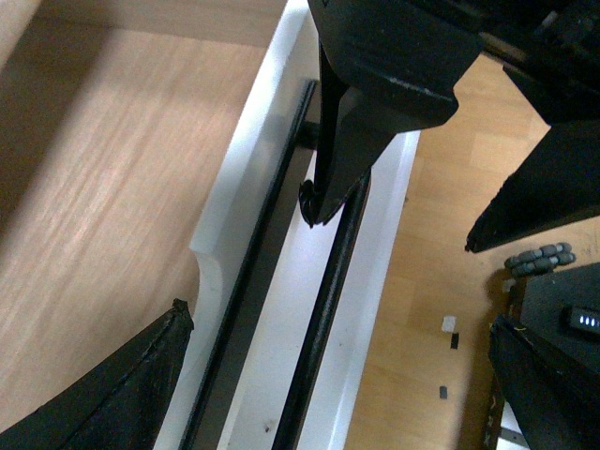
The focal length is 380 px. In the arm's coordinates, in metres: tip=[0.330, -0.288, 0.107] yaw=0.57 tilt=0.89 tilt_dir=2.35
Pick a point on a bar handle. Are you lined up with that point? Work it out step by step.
Bar handle: at (323, 310)
Going straight down, the gripper lands at: (344, 320)
Gap right in the image ~ -0.007 m
Gap up in the image ~ 0.003 m
Image right, in the arm's axes = (cos(yaw), sin(yaw)) = (cos(0.57), sin(0.57)) = (0.842, 0.540)
Image up, in the arm's axes = (-sin(yaw), cos(yaw)) = (-0.540, 0.842)
Move = gap right * image right + gap up * image up = -0.007 * (0.842, 0.540) + 0.003 * (-0.540, 0.842) = (-0.008, -0.001) m
New position = tip + move = (0.330, -0.288) + (-0.008, -0.001) = (0.322, -0.289) m
Length of the move = sqrt((-0.008)**2 + (-0.001)**2) = 0.008 m
Lined up (within 0.02 m)? 0.008 < 0.02, so yes
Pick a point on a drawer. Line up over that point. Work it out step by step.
Drawer: at (112, 187)
Going straight down, the gripper lands at: (344, 320)
Gap right in the image ~ -0.163 m
Gap up in the image ~ 0.096 m
Image right, in the arm's axes = (cos(yaw), sin(yaw)) = (cos(0.57), sin(0.57)) = (0.842, 0.540)
Image up, in the arm's axes = (-sin(yaw), cos(yaw)) = (-0.540, 0.842)
Move = gap right * image right + gap up * image up = -0.163 * (0.842, 0.540) + 0.096 * (-0.540, 0.842) = (-0.189, -0.007) m
New position = tip + move = (0.330, -0.288) + (-0.189, -0.007) = (0.141, -0.295) m
Length of the move = sqrt((-0.189)**2 + (-0.007)**2) = 0.189 m
Lined up already (within 0.02 m)? 0.189 >= 0.02, so no
